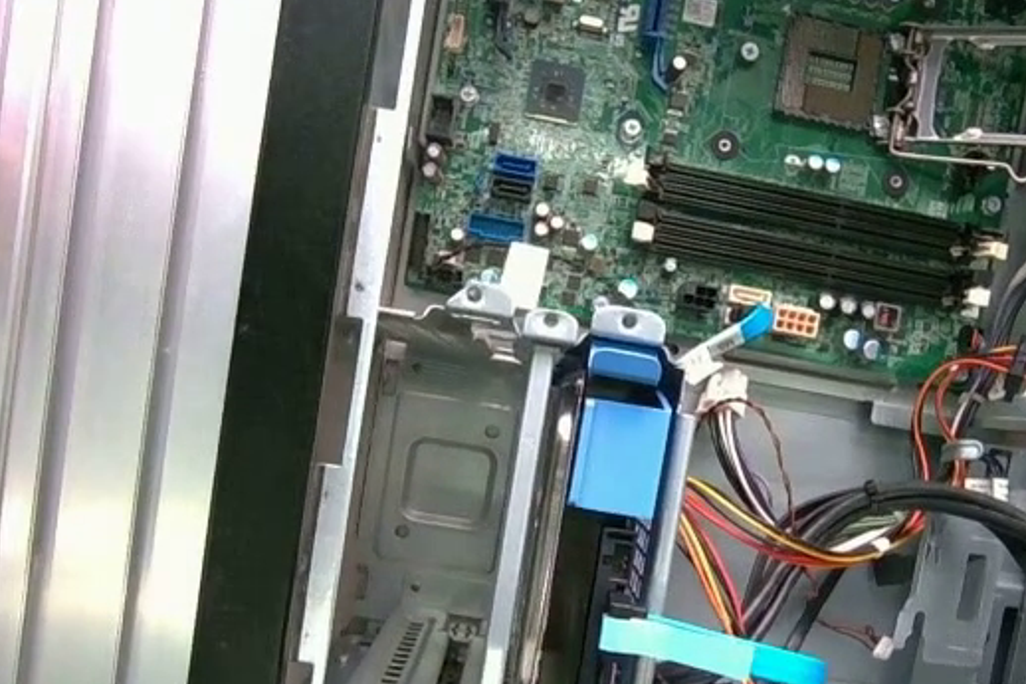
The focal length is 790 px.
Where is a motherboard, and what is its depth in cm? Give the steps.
Location: (670, 127)
Edges: (432, 80), (1007, 184)
Size in the image = √((1007 - 432)² + (184 - 80)²) = 584 px
Physical size ≈ 24.3 cm
Distance = focal length · physical size / size in the image = 790 · 24.3 / 584 = 32.9 cm
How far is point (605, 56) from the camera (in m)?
0.314
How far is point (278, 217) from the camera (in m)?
0.158
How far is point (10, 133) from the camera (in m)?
0.310
